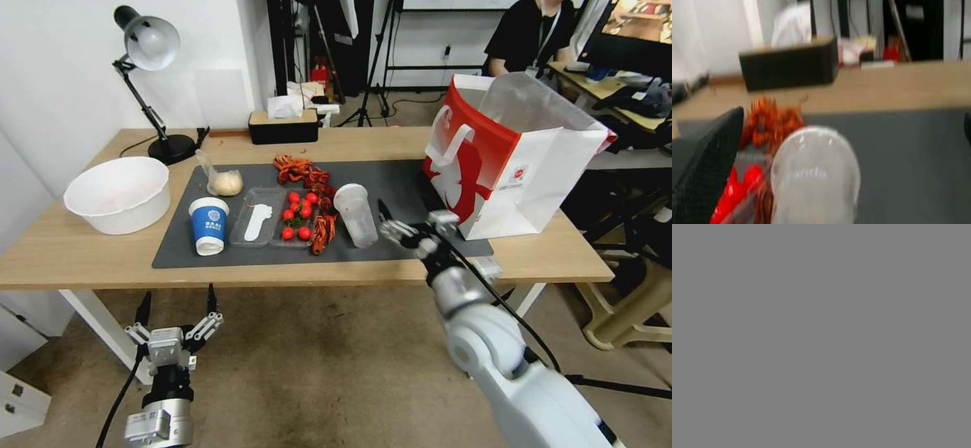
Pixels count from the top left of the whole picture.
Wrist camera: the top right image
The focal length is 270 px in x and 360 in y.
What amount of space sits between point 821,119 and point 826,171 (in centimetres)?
27.8

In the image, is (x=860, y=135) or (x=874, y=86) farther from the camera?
(x=874, y=86)

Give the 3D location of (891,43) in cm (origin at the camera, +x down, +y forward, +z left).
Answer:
(-50.4, 260.1, -69.1)

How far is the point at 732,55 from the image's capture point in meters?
0.767

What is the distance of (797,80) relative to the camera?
65.2cm

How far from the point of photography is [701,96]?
78.2cm

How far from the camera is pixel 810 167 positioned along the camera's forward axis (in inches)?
9.83

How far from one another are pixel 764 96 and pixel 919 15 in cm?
216.8

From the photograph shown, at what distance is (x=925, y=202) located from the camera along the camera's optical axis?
0.308m

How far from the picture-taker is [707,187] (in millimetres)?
94

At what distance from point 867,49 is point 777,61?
2.132ft

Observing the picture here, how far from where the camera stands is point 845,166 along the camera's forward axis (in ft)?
0.881

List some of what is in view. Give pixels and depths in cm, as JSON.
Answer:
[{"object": "cup", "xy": [812, 213], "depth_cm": 22.4}]

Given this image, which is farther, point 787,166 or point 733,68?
point 733,68

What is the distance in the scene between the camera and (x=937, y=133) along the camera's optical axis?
415mm

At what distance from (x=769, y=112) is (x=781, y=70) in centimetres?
17.5

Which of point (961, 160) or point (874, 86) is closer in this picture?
point (961, 160)

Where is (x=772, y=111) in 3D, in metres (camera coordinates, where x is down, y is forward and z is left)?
(-0.001, 0.499, 0.090)
